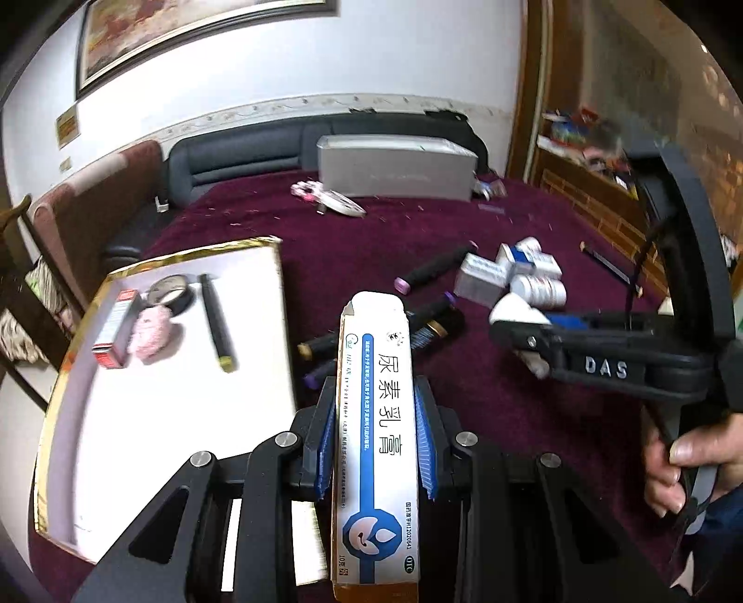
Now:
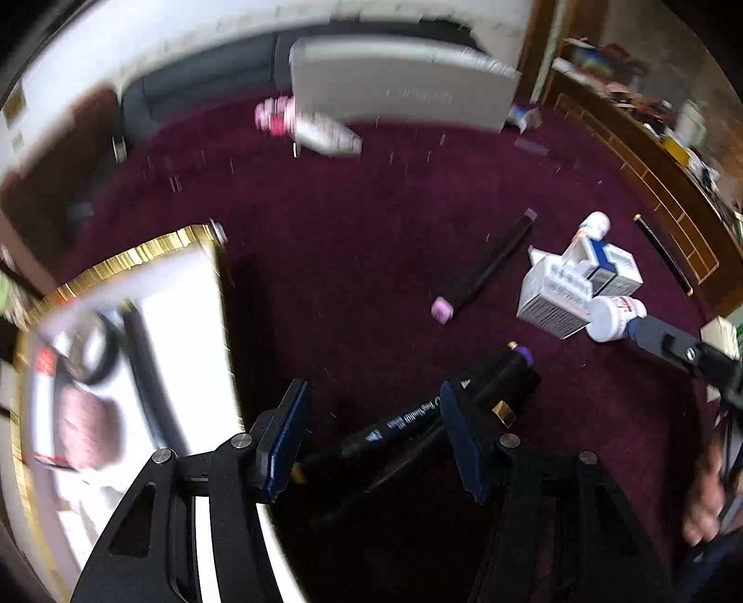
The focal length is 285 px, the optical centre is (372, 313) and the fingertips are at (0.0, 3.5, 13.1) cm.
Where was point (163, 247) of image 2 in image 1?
[238, 244]
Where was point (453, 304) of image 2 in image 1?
[408, 281]
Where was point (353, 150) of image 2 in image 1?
[359, 212]
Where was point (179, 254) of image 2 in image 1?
[250, 248]
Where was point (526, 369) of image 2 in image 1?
[451, 304]
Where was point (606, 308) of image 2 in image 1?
[520, 282]
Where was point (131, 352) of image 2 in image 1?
[204, 298]
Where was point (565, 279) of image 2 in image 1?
[483, 265]
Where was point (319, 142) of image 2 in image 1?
[337, 206]
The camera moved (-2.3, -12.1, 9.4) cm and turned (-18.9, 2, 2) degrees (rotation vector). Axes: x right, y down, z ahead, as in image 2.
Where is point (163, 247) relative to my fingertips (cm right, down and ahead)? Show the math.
In image 1: (238, 244)
Lens distortion: large, but it mostly cancels out here
Corrected for the turn = (238, 244) rotated by (18.9, -2, -2) degrees = (200, 135)
Shift in y = 135 - 247 = -112 px
Pixels from centre = 135 - 313 = -178 px
Depth = (focal length × move down - pixels from centre × move ahead) / shift = (285 × (-12.1) - (-178) × 9.4) / (-112) = (-3448.5 - (-1673.2)) / (-112) = -1775.3 / (-112) = 15.9 cm
Right of the camera ≈ -14.9 cm
Down from the camera ≈ -4.8 cm
Offset = (right, down, depth) - fingertips = (-14.9, -4.8, 15.9) - (0.0, 3.5, 13.1) = (-14.9, -8.3, 2.8) cm
Between the fingers? no
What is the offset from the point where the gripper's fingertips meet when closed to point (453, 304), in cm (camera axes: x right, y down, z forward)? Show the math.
In image 1: (408, 281)
Lens distortion: small
Corrected for the turn = (408, 281) rotated by (18.9, -2, -2) degrees = (398, 177)
Shift in y = 177 - 304 = -127 px
Pixels from centre = 177 - 313 = -136 px
Depth = (focal length × move down - pixels from centre × move ahead) / shift = (285 × (-12.1) - (-136) × 9.4) / (-127) = (-3448.5 - (-1278.4)) / (-127) = -2170.1 / (-127) = 17.1 cm
Right of the camera ≈ 5.0 cm
Down from the camera ≈ -0.6 cm
Offset = (right, down, depth) - fingertips = (5.0, -0.6, 17.1) - (0.0, 3.5, 13.1) = (5.0, -4.1, 4.0) cm
Between the fingers? no
